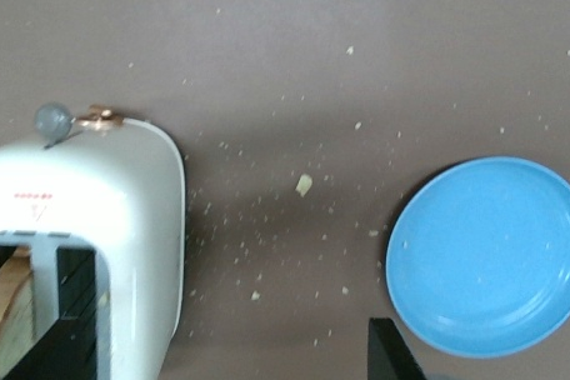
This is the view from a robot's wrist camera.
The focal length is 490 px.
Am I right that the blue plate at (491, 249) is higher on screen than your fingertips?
Yes.
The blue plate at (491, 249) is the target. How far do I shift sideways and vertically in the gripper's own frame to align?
You'd move 239 millimetres right and 66 millimetres down.
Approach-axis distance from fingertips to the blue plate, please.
The blue plate is 303 millimetres ahead.
